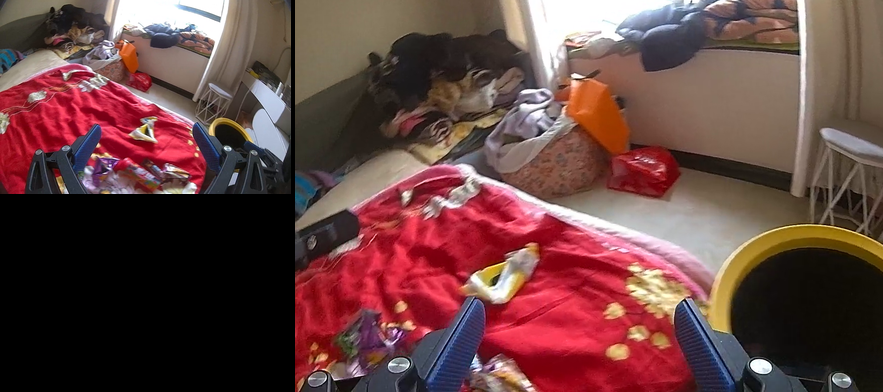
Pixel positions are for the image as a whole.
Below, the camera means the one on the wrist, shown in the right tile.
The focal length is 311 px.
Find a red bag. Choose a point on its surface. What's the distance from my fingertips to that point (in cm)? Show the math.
Where the fingertips would meet: at (582, 309), depth ≈ 12.9 cm
Red bag: at (643, 171), depth ≈ 144.9 cm
Ahead = object depth - fingertip depth = 144.9 - 12.9 = 132.0 cm
Right of the fingertips ≈ 30.3 cm
Down from the fingertips ≈ -28.9 cm
Straight-line distance = √(ahead² + right² + down²) = √(132.0² + 30.3² + (-28.9)²) = 138.5 cm
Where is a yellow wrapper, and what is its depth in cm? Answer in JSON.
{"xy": [504, 277], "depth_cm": 33.5}
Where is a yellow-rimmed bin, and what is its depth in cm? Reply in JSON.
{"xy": [829, 342], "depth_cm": 29.8}
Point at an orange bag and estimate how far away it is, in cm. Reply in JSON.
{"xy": [597, 115], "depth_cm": 146.1}
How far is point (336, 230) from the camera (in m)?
0.130
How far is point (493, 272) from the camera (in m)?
0.343
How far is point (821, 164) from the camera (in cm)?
77.9
